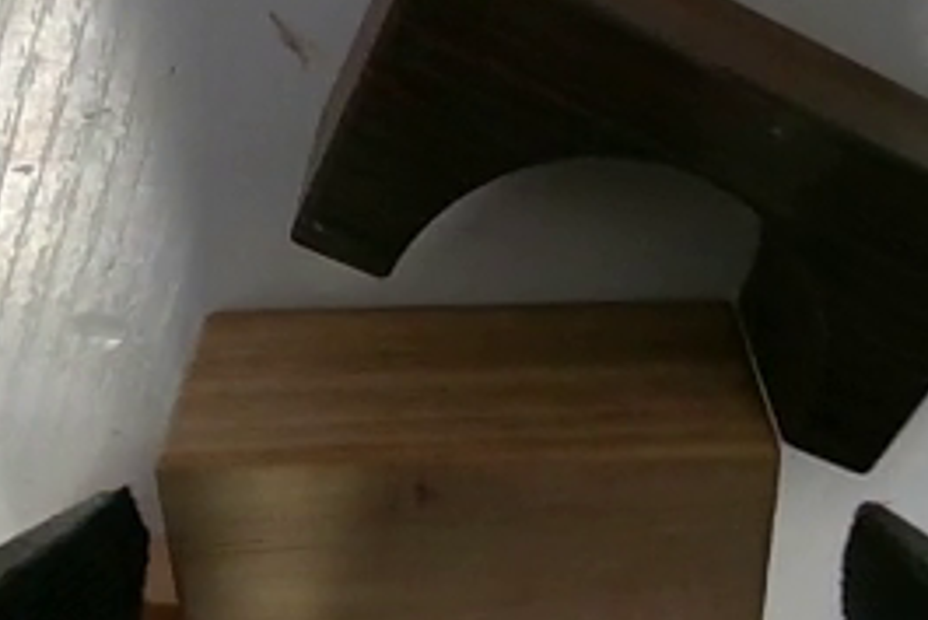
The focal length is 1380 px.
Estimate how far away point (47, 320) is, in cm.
15.3
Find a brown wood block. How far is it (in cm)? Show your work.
Location: (499, 488)
Opposite edges: (163, 503), (772, 490)
Span in pixels = sqrt((772 - 163)^2 + (503 - 490)^2) = 609 px
True span: about 5.9 cm
Depth = focal length * true span / span in pixels = 1380 * 5.9 / 609 = 13.4 cm
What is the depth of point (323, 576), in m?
0.136
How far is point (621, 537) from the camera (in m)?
0.134
